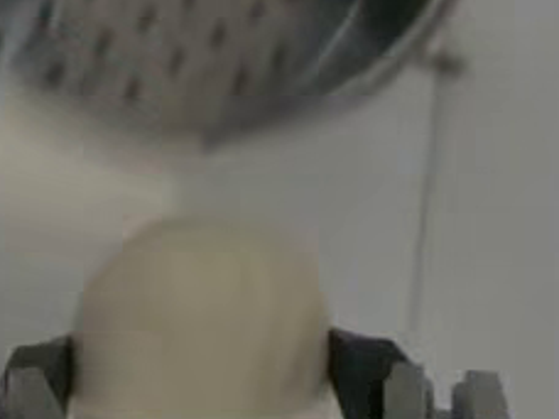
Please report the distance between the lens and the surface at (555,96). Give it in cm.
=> 54 centimetres
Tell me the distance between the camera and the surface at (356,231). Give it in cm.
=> 58 centimetres
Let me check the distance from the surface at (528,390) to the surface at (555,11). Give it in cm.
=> 24 centimetres
